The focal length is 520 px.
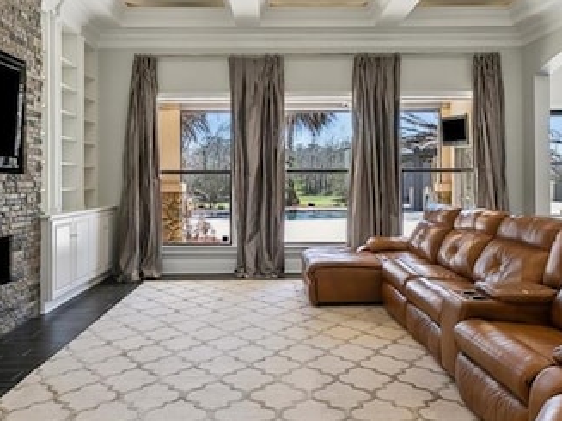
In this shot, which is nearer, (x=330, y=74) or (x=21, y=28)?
(x=21, y=28)

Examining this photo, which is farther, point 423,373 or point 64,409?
point 423,373

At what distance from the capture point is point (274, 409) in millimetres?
2972

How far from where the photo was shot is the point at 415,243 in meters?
5.72

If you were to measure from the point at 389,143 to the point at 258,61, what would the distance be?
6.69 feet

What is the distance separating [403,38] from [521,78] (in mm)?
1704

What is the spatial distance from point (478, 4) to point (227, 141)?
3.69 meters

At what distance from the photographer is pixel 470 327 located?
3.03 m

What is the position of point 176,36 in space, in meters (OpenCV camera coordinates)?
(-1.38, -2.28, 6.65)

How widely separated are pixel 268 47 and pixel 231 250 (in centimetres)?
276

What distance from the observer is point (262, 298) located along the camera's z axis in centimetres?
567

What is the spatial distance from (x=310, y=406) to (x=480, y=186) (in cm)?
489

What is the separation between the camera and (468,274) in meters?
4.42

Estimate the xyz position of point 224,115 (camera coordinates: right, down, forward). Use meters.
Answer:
(-0.80, -1.33, 7.20)

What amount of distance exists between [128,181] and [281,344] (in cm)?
358

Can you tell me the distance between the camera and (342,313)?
5.04m

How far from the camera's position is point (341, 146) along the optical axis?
735 cm

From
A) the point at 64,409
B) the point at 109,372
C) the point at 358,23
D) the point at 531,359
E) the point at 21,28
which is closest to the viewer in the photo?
the point at 531,359

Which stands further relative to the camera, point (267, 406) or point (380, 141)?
point (380, 141)

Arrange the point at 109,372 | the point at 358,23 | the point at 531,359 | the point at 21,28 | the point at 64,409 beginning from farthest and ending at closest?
the point at 358,23, the point at 21,28, the point at 109,372, the point at 64,409, the point at 531,359

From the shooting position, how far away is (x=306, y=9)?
643 cm

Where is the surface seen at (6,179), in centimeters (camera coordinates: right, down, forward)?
(-227, -26, 424)

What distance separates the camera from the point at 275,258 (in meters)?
6.88
